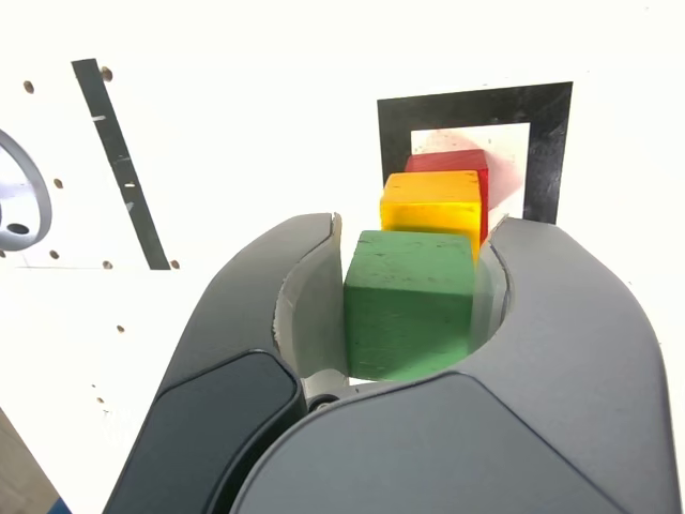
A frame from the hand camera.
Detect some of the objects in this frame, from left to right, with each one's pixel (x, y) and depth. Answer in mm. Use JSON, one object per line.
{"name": "yellow wooden block", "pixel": [440, 201], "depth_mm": 166}
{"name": "red wooden block", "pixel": [463, 160], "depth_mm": 218}

